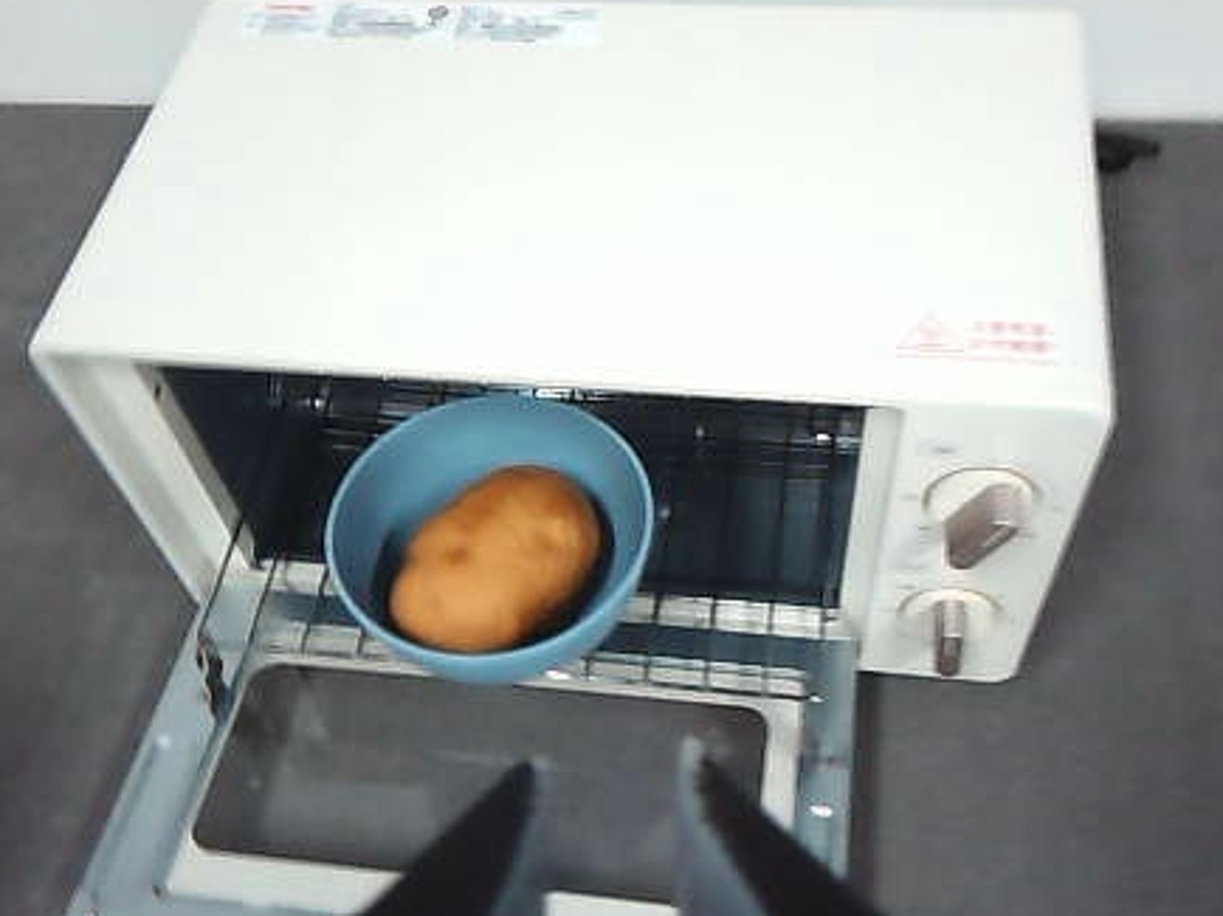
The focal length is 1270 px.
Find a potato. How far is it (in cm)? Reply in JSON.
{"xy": [497, 559], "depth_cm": 45.3}
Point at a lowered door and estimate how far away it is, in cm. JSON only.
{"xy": [150, 900], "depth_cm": 48.6}
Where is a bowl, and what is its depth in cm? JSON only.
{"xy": [376, 505], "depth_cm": 49.1}
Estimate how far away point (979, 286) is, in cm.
43.7
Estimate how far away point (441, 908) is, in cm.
9.5
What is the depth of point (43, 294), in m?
0.734
